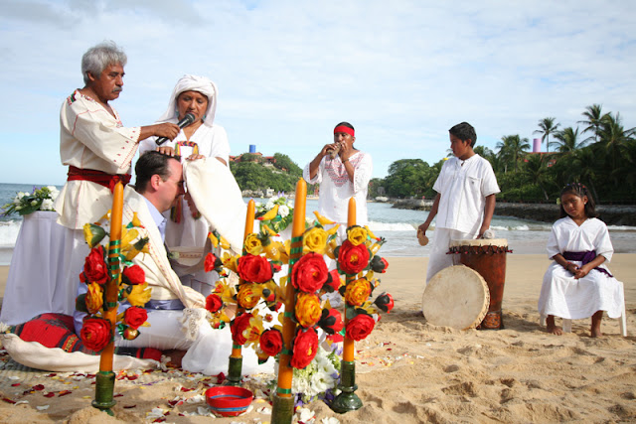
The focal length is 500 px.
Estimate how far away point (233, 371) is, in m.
2.770
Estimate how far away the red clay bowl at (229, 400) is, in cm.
257.6
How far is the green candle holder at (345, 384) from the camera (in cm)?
259.8
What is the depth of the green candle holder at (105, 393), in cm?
234.8
